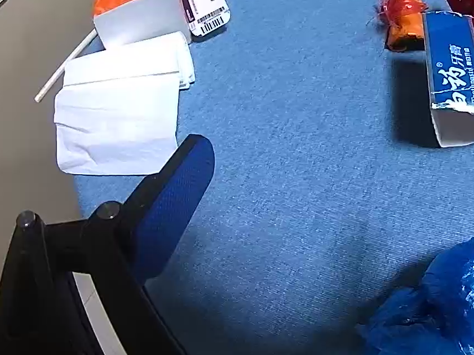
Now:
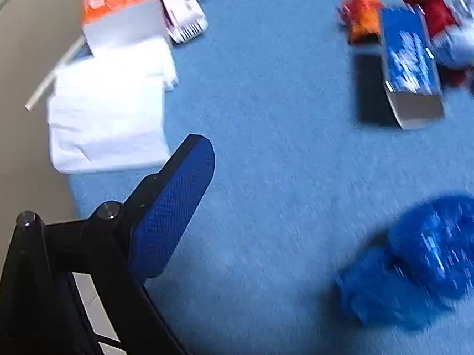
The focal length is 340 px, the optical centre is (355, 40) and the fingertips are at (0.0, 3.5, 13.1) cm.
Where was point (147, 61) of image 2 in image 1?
[162, 57]
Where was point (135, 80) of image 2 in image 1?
[148, 77]
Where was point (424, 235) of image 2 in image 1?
[464, 285]
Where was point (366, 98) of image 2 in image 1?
[403, 111]
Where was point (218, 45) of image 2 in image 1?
[241, 40]
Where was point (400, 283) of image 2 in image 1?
[432, 336]
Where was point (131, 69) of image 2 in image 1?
[144, 65]
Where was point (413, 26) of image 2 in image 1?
[462, 34]
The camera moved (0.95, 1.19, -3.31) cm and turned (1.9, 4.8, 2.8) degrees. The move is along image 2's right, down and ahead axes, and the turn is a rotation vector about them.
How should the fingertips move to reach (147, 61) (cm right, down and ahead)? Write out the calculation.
In image 1: (162, 57)
Lens distortion: too large to triangulate
Depth ≈ 27.7 cm
Right of the camera ≈ -19.5 cm
Down from the camera ≈ 2.0 cm
Offset = (right, down, depth) − fingertips = (-19.5, 2.0, 27.7) − (0.0, 3.5, 13.1) = (-19.5, -1.5, 14.6) cm
Would closing now pinch that exact spot? no
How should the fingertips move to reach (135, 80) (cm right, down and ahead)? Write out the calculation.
In image 1: (148, 77)
Lens distortion: too large to triangulate
Depth ≈ 26.5 cm
Right of the camera ≈ -20.3 cm
Down from the camera ≈ 3.7 cm
Offset = (right, down, depth) − fingertips = (-20.3, 3.7, 26.5) − (0.0, 3.5, 13.1) = (-20.3, 0.2, 13.4) cm
Would closing now pinch that exact spot? no
